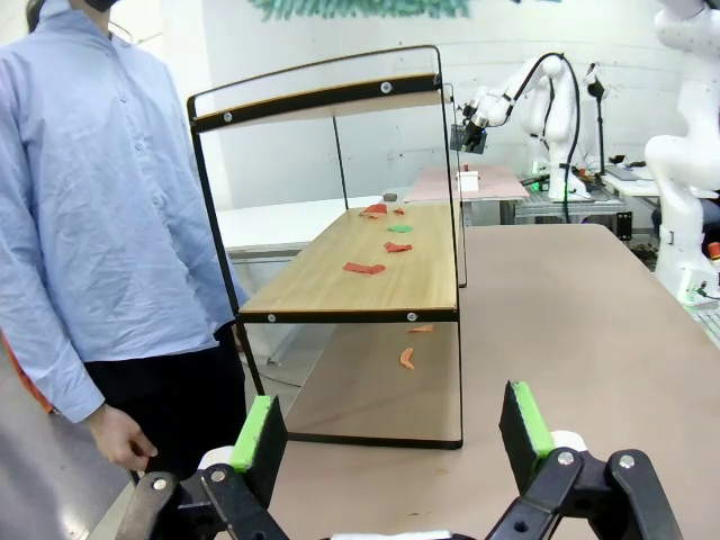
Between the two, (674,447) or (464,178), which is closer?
(674,447)

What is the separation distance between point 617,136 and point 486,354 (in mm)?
3353

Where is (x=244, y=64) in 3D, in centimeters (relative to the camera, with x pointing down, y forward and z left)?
(-120.0, 202.9, 65.5)

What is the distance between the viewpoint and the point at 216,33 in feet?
5.712

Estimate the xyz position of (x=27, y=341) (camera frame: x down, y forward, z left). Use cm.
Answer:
(8.2, 39.0, 42.4)

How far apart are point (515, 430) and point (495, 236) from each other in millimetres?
906

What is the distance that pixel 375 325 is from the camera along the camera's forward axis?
2.108ft

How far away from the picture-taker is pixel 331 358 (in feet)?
1.879

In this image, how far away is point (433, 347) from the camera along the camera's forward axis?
56.2cm

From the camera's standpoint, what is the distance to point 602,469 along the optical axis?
8.5cm

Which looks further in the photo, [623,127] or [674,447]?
[623,127]

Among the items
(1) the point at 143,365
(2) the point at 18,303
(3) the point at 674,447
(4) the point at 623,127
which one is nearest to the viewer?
(3) the point at 674,447

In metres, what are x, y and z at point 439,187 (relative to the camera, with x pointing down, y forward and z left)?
(-0.505, 2.240, -0.446)

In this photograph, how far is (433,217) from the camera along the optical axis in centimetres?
58.5

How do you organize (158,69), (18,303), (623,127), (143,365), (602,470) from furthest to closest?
(623,127) → (158,69) → (143,365) → (18,303) → (602,470)

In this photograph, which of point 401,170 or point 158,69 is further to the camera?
point 401,170

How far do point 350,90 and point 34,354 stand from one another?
1.605 ft

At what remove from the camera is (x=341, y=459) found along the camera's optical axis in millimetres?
386

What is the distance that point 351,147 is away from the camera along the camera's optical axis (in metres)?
3.462

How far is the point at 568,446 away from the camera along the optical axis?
9.8 cm

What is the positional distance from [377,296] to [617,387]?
320mm

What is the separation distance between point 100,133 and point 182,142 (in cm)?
18.2

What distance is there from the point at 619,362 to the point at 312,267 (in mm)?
412
